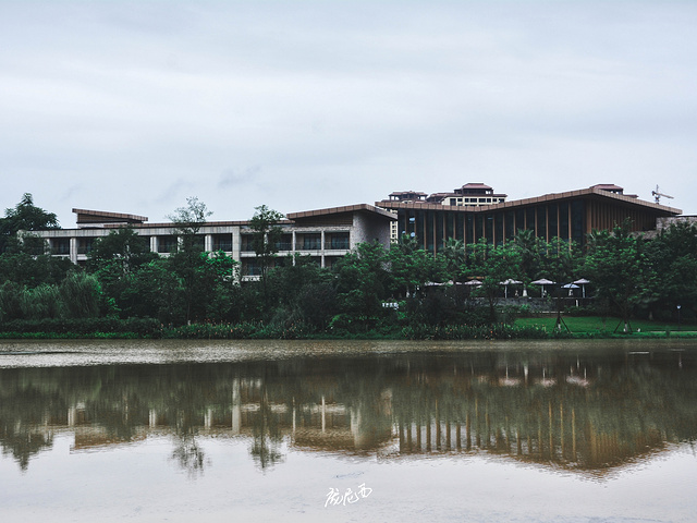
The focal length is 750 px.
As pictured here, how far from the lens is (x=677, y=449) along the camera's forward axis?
1229 cm

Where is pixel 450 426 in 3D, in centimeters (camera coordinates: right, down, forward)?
(195, 316, 1438)

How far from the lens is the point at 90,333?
52.2 meters

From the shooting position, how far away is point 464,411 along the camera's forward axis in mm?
16203

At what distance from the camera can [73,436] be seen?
13.9 meters

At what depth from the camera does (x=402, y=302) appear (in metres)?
54.3

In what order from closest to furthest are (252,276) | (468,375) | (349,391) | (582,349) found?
(349,391), (468,375), (582,349), (252,276)

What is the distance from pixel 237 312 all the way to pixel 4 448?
1738 inches

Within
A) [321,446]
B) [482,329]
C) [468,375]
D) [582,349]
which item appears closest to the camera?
[321,446]

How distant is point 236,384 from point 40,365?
11467mm

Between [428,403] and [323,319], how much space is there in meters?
34.5

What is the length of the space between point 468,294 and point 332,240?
3181cm

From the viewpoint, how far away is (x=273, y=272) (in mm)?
60781

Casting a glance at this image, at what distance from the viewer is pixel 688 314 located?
58375mm

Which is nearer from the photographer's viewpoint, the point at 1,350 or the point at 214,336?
the point at 1,350

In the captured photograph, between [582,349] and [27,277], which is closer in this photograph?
[582,349]

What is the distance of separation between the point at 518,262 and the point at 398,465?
5645 centimetres

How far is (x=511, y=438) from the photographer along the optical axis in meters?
13.2

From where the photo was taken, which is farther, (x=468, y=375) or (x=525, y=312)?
(x=525, y=312)

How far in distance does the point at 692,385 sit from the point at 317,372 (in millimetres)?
11724

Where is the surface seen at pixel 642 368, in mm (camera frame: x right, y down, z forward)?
(10254, 3748, 26234)

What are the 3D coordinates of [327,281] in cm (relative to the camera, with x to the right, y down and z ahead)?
(-160, 152, 5669)

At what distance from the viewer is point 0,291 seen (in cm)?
5338
